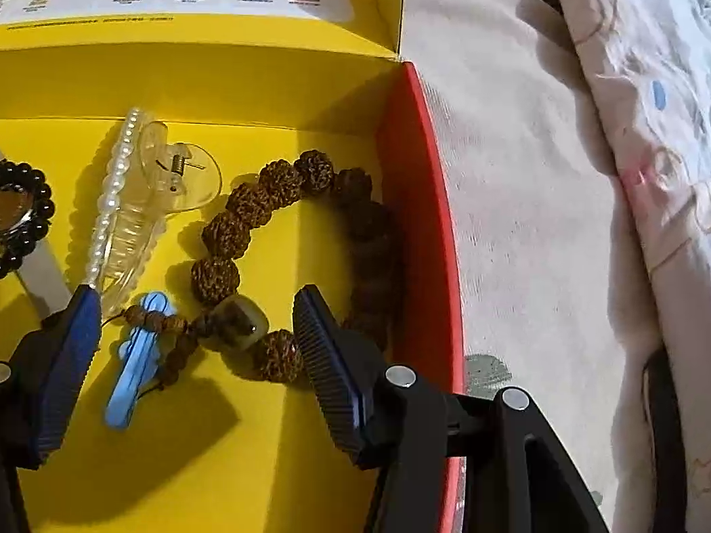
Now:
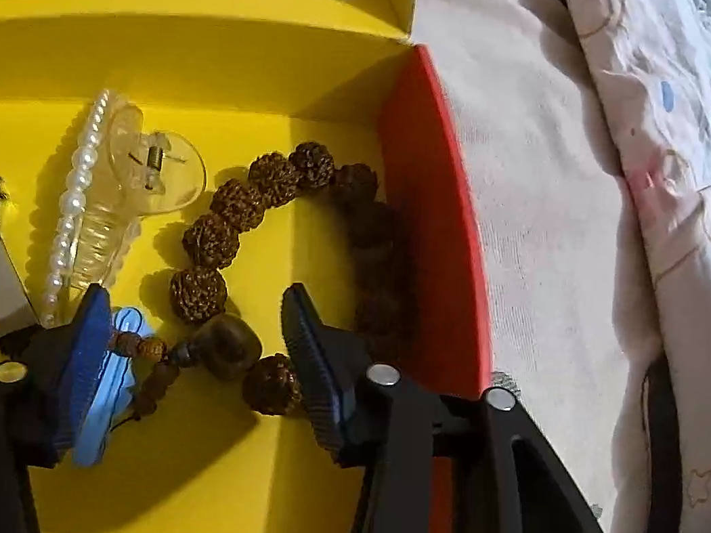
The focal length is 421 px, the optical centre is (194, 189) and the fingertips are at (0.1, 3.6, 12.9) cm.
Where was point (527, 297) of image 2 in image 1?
[520, 289]
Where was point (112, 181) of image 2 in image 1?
[142, 184]
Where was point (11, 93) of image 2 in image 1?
[50, 110]
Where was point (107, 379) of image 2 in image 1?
[136, 352]
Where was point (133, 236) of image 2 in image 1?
[159, 233]
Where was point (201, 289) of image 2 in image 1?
[217, 274]
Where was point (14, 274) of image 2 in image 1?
[56, 266]
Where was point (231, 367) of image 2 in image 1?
[242, 339]
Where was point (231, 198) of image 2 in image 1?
[243, 199]
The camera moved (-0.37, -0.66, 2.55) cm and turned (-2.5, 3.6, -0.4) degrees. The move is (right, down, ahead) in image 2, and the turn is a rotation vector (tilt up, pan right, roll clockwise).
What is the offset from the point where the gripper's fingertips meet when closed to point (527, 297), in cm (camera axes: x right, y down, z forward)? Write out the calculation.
In image 1: (520, 289)
Lens distortion: too large to triangulate
Depth ~ 14.2 cm
Right of the camera ~ 15.2 cm
Down from the camera ~ 4.9 cm
From the fingertips = (right, down, depth) - fingertips = (15.2, 4.9, 14.2) - (0.1, 3.6, 12.9) = (15.1, 1.3, 1.3) cm
If I closed now, would that point be between the fingertips? no
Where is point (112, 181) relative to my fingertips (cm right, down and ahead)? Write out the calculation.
In image 1: (142, 184)
Lens distortion: small
Without the rotation = (142, 184) rotated by (2.5, -3.6, 0.4) degrees = (115, 165)
Disparity in y = 165 - 181 = -16 px
Pixels from centre = 165 - 189 = -24 px
Depth = (focal length * move down - pixels from centre * move ahead) / disparity = (421 * (-0.66) - (-24) * 2.55) / (-16) = (-277.86 - (-61.2)) / (-16) = -216.66 / (-16) = 13.5 cm
Right of the camera = (x - centre x) * depth / focal length = (112 - 194) * 13.5 / 421 = -2.6 cm
Down from the camera = (y - centre y) * depth / focal length = (181 - 189) * 13.5 / 421 = -0.3 cm
From the fingertips = (right, down, depth) - fingertips = (-2.6, -0.3, 13.5) - (0.1, 3.6, 12.9) = (-2.7, -3.9, 0.6) cm
If I closed now, would that point be between the fingertips? no
